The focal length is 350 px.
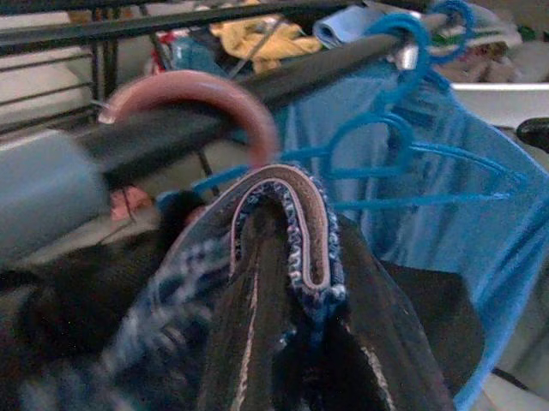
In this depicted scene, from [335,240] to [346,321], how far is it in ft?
0.052

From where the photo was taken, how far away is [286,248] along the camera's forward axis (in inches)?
2.68

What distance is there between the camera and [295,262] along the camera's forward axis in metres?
0.064

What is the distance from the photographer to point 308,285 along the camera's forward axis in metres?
0.061

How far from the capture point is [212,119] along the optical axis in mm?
115

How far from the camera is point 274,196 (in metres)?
0.083

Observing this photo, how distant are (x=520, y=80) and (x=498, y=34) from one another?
0.134 metres

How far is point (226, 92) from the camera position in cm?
11.7

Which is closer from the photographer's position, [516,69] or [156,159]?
[156,159]

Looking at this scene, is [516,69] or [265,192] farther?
[516,69]

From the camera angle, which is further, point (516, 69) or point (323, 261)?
point (516, 69)

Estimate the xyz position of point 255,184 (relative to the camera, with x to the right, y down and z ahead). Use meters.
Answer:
(-0.006, -0.006, 0.096)

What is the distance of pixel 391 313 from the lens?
0.204 ft

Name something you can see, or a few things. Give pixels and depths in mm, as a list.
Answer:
- folded collar (292, 222): 72 mm
- pink hook (202, 86): 115 mm

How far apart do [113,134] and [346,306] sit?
8.1 centimetres

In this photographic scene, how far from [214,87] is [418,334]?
0.094 meters

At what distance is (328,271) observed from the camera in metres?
0.062

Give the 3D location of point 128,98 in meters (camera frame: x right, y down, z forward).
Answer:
(-0.048, -0.035, 0.112)
